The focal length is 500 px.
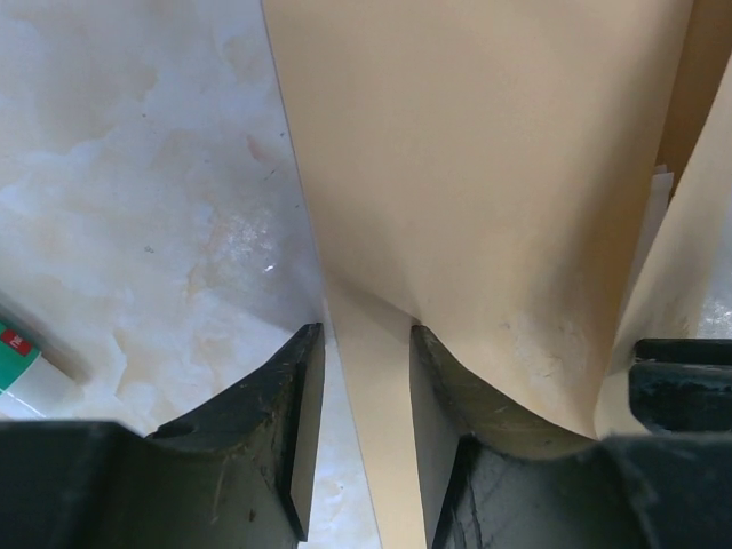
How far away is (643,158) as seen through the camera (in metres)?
0.12

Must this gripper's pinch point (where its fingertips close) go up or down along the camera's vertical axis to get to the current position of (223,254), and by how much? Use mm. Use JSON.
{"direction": "up", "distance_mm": 25}

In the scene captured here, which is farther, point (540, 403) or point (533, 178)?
point (540, 403)

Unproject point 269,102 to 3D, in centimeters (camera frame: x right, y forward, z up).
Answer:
(-2.3, 11.7, 4.1)

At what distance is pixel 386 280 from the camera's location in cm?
14.2

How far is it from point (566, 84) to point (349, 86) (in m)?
0.05

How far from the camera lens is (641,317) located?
14.1 cm

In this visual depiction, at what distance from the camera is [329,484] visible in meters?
0.19

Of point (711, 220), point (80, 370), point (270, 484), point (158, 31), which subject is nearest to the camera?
point (270, 484)

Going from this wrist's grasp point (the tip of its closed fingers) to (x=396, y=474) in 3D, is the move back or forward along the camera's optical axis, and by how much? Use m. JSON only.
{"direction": "forward", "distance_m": 0.034}

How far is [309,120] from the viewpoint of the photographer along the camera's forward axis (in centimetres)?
11.9

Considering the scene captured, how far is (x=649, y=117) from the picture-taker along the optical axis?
12.0 centimetres

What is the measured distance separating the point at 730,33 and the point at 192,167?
0.426 ft

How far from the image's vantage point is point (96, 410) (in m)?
0.17

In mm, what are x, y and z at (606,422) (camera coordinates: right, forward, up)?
(80, 164, -49)

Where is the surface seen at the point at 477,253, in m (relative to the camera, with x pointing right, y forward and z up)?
(0.031, 0.138, 0.006)

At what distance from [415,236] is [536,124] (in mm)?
41

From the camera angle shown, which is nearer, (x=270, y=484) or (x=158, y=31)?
(x=270, y=484)

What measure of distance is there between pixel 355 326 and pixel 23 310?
99 mm

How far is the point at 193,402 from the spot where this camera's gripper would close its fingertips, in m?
0.06

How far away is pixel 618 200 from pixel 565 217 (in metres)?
0.01

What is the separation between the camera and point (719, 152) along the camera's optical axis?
4.90 inches

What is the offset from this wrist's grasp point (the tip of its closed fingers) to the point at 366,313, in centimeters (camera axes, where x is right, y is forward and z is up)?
(0.1, -0.2, 0.8)

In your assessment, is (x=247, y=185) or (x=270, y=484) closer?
(x=270, y=484)

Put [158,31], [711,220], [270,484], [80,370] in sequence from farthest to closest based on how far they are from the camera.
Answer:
[80,370] → [711,220] → [158,31] → [270,484]

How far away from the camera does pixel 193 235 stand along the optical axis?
134mm

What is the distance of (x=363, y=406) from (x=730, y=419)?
0.335 ft
